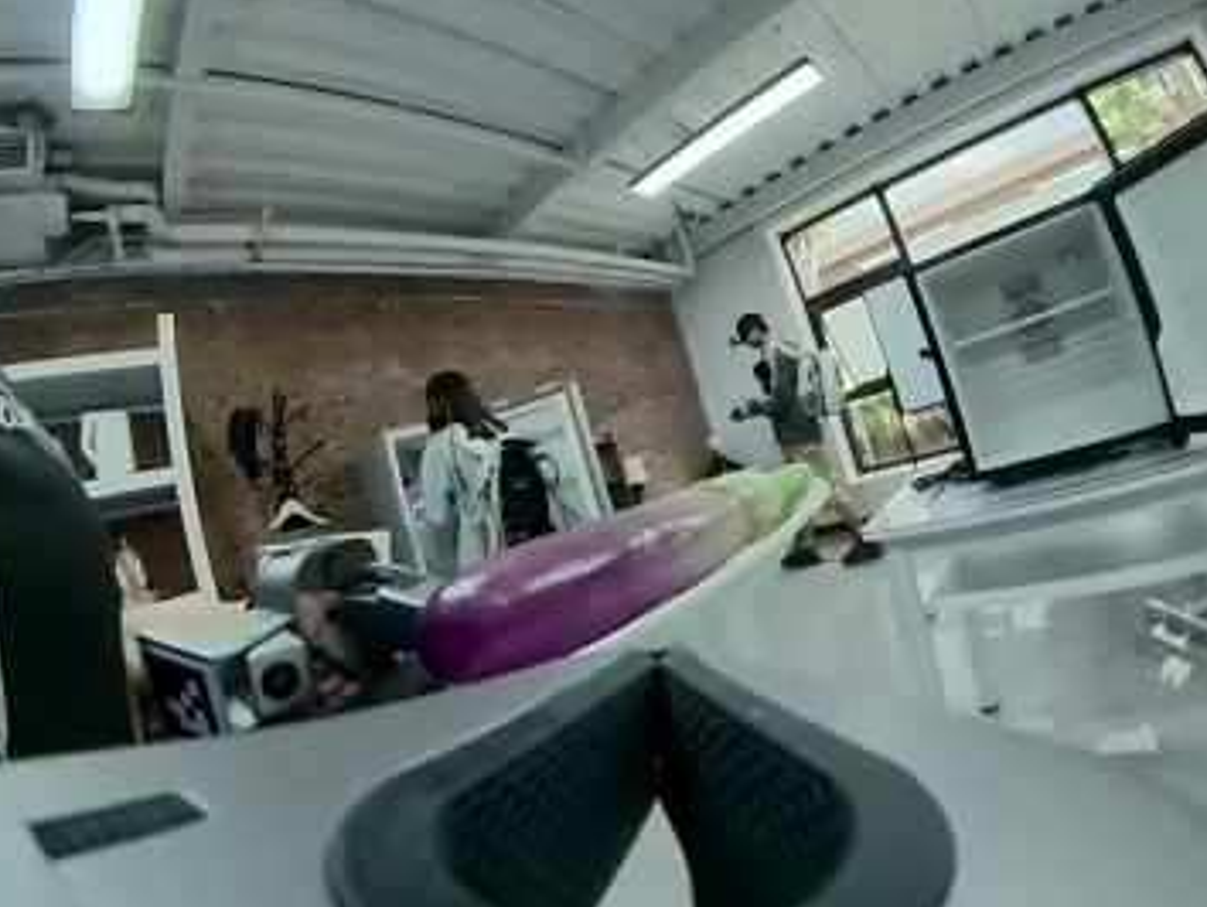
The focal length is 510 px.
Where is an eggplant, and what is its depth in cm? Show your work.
Pixel: (571, 588)
Opposite edges: (599, 521), (632, 618)
Size in pixels = sqrt((632 - 599)^2 + (618 - 521)^2) = 102 px
True size ≈ 3.7 cm
Distance = focal length * true size / size in pixels = 510 * 3.7 / 102 = 18.5 cm
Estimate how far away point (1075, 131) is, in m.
2.848
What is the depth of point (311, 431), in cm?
226.5
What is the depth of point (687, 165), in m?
2.668
